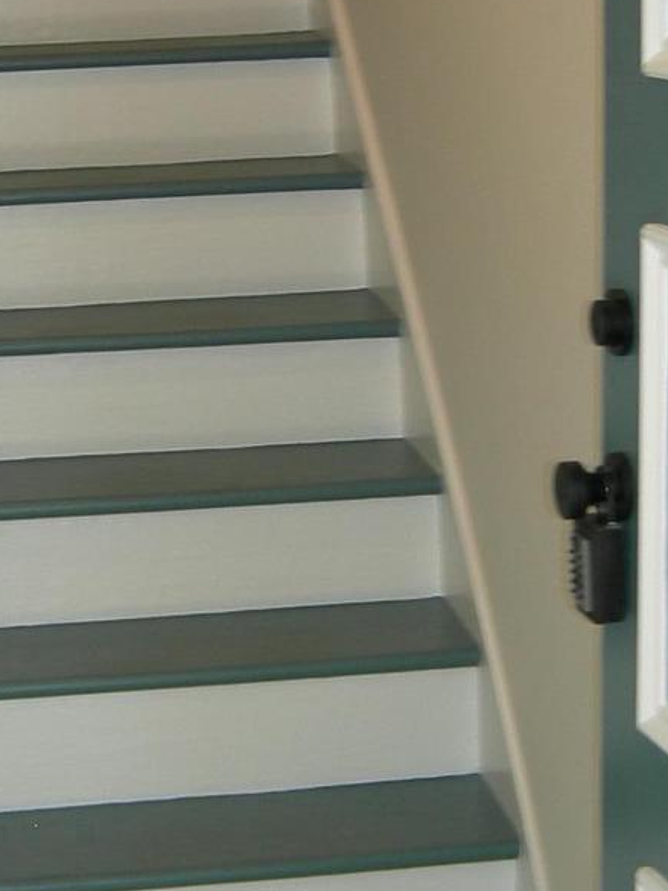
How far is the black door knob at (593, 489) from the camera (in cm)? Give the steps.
Endpoints: (551, 488), (635, 488)
Actual size ≈ 8.1 cm
Size in pixels = 635 - 551 = 84 px
Focal length ≈ 2430 px
Depth = focal length * actual size / size in pixels = 2430 * 8.1 / 84 = 234.3 cm
